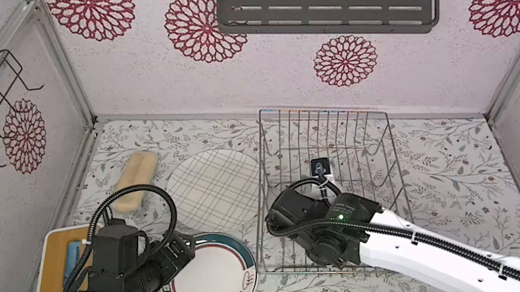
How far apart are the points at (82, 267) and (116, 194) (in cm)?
11.2
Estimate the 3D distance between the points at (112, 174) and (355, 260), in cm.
77.3
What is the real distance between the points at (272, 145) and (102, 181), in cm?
45.4
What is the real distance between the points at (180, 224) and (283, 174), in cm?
29.0
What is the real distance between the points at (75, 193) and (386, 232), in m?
0.858
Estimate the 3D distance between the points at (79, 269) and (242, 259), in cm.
39.9
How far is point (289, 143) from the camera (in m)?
1.143
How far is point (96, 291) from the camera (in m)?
0.600
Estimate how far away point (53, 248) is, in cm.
91.1
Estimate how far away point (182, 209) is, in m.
1.033
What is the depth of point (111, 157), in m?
1.150
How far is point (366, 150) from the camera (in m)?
1.149
